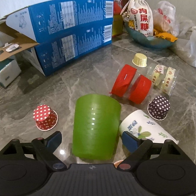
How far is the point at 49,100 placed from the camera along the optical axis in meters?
0.243

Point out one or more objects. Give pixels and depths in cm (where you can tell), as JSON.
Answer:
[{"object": "white flowered paper cup", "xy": [142, 129], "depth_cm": 13.8}, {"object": "red-banded clear cup", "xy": [132, 85]}, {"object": "green plastic cup", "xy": [96, 126], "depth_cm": 13.9}, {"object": "clear ribboned cup", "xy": [164, 78]}, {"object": "grey marble table", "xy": [83, 78], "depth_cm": 29.0}]

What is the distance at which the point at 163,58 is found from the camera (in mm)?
378

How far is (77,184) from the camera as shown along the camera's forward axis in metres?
0.042

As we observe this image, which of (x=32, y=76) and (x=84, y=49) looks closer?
(x=32, y=76)

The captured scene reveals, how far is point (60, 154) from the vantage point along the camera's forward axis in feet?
0.552

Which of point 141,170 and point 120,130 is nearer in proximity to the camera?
point 141,170

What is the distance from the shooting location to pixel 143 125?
0.142 m

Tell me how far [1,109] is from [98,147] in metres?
0.289

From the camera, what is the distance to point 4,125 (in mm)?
196

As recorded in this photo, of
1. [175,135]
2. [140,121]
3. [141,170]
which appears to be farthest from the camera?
[175,135]

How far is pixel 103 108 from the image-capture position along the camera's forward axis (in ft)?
0.490

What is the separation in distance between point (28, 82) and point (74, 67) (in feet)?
0.485

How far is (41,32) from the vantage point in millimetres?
202

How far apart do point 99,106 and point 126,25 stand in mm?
450

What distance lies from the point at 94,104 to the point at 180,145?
0.198 meters

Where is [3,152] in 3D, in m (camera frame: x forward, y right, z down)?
(0.057, -0.075, 0.042)

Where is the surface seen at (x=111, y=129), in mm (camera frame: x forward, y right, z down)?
(147, 18, 42)
